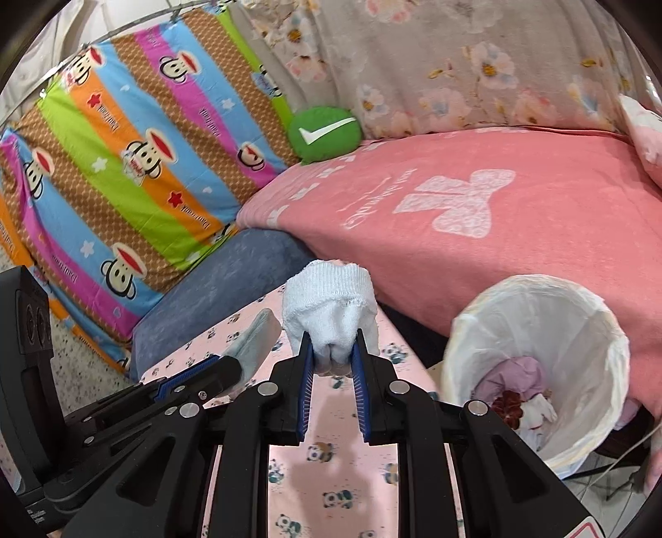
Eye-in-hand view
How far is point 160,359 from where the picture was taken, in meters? It's roughly 0.59 meters from the lens.
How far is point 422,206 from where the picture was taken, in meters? It's roughly 0.48 meters from the lens.
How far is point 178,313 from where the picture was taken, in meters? It's roughly 0.73 meters from the lens.
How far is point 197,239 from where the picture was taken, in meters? It's roughly 0.95 meters from the lens.
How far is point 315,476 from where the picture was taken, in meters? It's roughly 0.23 meters from the lens.
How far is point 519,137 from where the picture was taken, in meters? It's roughly 0.54 meters from the lens.
